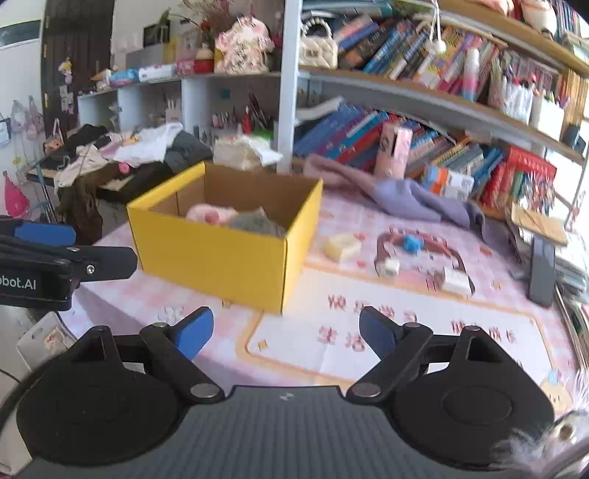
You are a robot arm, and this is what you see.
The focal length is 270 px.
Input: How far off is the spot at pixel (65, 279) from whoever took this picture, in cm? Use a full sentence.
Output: Looking through the camera, the spot at pixel (65, 279) is about 7.9 cm away.
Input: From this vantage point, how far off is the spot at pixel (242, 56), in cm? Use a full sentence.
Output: Relative to the camera, the spot at pixel (242, 56) sits at a depth of 64.1 cm.
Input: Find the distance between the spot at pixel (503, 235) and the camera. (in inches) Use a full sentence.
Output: Looking through the camera, the spot at pixel (503, 235) is about 23.5 in away.
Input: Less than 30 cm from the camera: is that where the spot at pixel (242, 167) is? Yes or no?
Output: no
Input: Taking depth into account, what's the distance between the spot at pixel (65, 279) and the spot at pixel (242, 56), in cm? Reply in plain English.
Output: Straight-line distance, the spot at pixel (65, 279) to the spot at pixel (242, 56): 78.9 cm.
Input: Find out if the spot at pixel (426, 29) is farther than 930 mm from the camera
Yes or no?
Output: no
